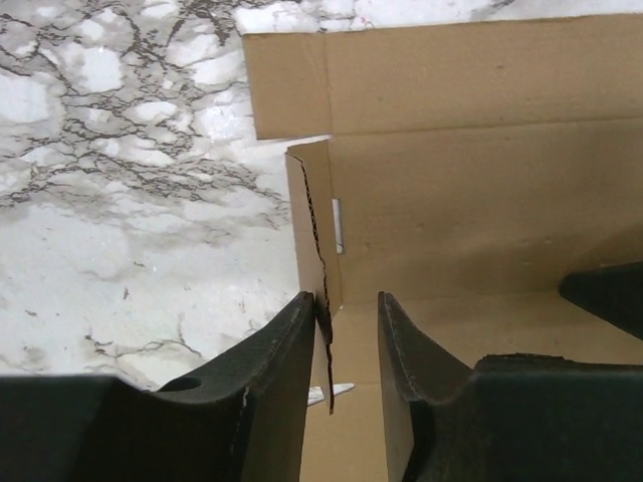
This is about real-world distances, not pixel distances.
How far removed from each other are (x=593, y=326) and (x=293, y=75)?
0.21 m

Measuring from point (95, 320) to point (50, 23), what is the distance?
0.15 m

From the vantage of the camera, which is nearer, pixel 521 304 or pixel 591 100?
pixel 591 100

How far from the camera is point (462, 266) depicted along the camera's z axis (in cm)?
23.1

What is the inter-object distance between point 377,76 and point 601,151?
122mm

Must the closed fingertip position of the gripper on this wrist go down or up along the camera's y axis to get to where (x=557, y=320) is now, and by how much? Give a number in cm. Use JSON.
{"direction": "down", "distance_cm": 2.5}

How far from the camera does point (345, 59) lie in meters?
0.21

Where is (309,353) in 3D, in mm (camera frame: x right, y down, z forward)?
(-3, 33, 128)

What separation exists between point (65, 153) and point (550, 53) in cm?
25.1

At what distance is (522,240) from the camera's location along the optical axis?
0.23 metres

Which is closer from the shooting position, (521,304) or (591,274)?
(591,274)

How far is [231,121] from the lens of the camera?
226 millimetres

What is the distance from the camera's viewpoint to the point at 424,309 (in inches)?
9.38

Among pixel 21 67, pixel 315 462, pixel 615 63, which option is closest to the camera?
pixel 615 63

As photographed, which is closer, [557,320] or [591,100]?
[591,100]

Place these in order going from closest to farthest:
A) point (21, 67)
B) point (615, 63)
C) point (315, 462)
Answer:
point (615, 63) < point (21, 67) < point (315, 462)

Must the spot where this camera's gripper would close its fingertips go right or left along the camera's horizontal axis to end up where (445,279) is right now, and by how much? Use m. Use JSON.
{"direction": "right", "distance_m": 0.060}

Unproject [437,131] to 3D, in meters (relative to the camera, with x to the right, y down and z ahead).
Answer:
(0.059, -0.056, 0.218)

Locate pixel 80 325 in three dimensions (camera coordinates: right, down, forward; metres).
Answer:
(-0.135, 0.048, 0.259)

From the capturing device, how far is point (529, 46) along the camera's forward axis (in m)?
0.20

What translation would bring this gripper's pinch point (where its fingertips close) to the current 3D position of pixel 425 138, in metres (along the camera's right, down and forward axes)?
(0.045, -0.073, 0.070)

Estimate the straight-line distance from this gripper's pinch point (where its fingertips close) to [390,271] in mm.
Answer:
92

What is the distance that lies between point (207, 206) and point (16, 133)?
0.10 metres

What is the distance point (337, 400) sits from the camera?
0.25 metres

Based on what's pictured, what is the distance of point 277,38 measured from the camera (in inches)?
8.47

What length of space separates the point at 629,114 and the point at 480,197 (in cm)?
8.6

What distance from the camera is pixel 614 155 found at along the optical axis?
0.21m
